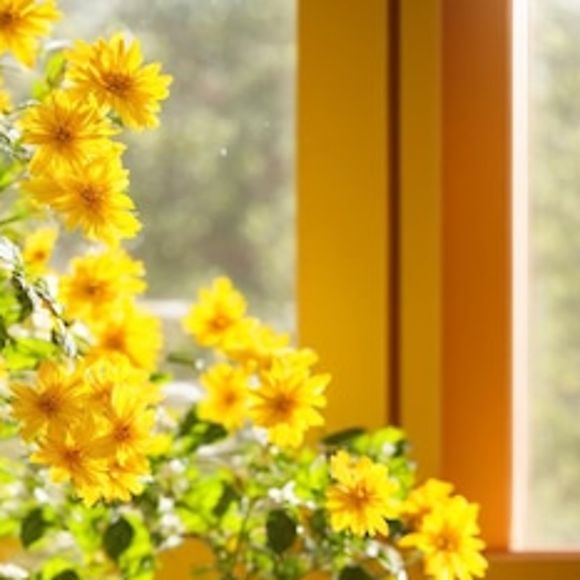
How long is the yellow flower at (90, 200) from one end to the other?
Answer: About 0.05 m.
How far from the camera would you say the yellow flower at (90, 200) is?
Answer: About 1.43 m.
